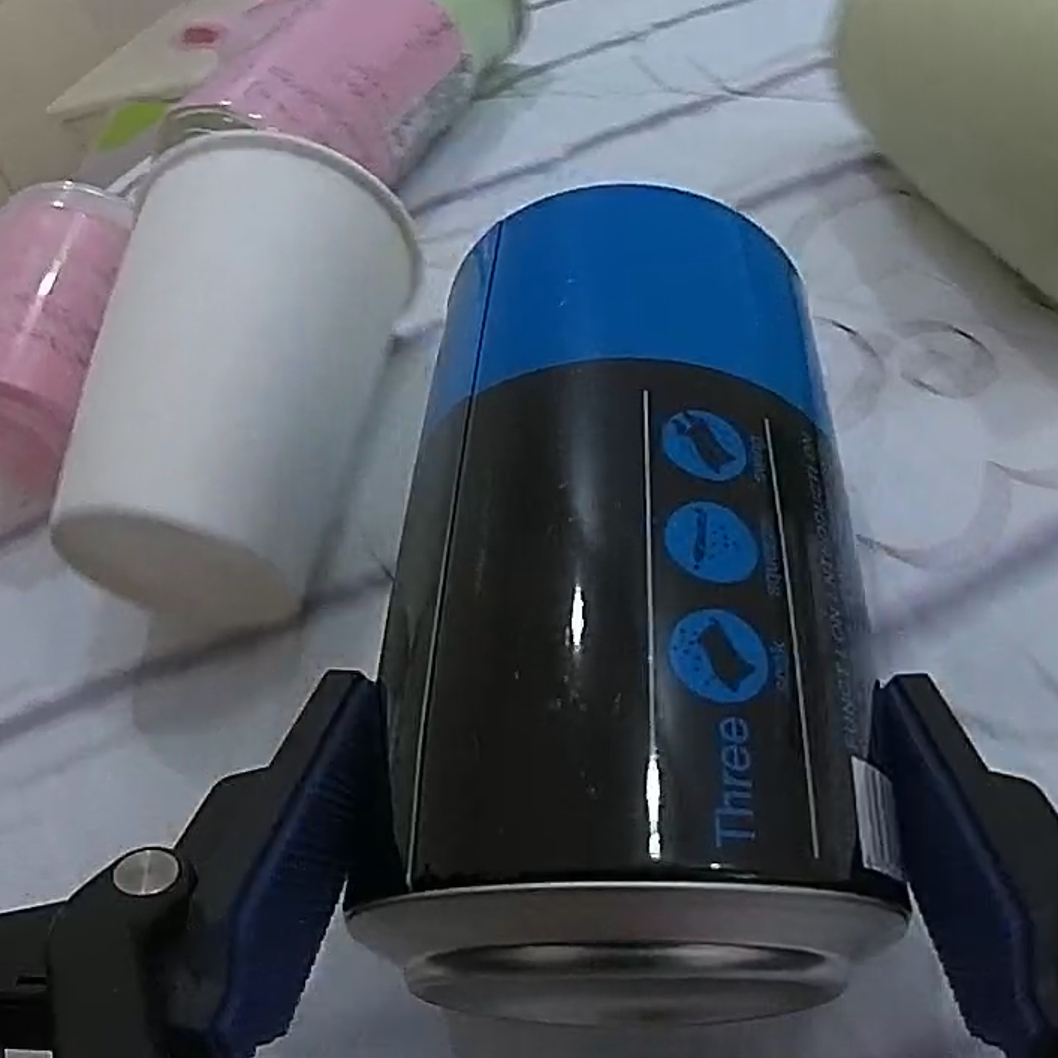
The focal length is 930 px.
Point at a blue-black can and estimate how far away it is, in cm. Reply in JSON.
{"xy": [627, 672], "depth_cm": 8.9}
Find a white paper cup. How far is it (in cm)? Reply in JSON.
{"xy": [270, 259], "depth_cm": 17.3}
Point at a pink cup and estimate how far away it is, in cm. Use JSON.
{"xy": [5, 388], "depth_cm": 19.5}
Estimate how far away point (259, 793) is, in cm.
8.5
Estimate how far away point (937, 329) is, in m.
0.197
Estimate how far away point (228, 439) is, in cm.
15.5
